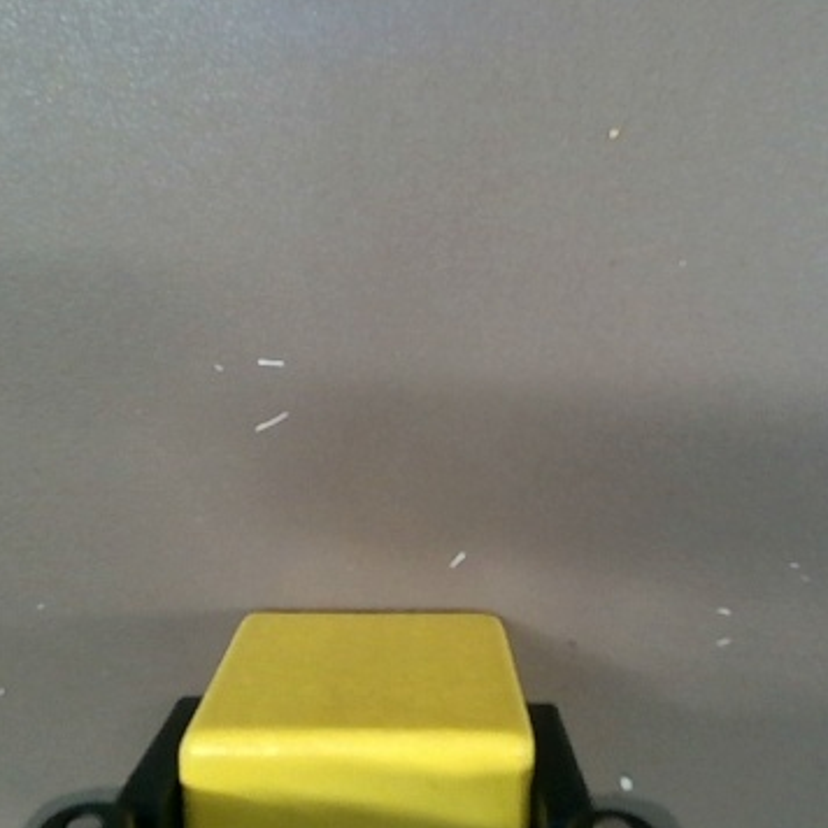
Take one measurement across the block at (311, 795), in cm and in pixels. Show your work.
Physical size ~ 5.0 cm
Endpoints: (184, 795), (529, 795)
Size in pixels = 529 - 184 = 345 px
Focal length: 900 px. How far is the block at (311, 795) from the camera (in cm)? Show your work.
Distance = focal length * physical size / size in pixels = 900 * 5.0 / 345 = 13.0 cm
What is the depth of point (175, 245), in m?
0.15
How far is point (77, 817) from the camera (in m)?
0.12
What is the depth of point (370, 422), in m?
0.16
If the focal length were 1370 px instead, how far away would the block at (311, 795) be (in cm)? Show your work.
Distance = focal length * physical size / size in pixels = 1370 * 5.0 / 345 = 19.9 cm
